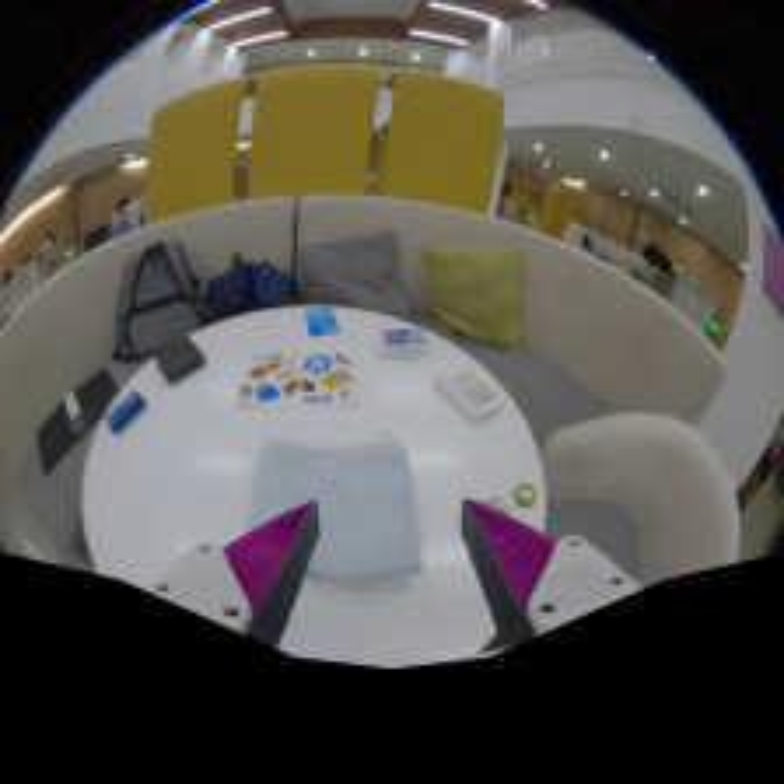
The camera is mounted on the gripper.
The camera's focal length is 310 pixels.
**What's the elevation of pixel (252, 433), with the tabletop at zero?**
0.0 cm

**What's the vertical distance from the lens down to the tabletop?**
36.0 cm

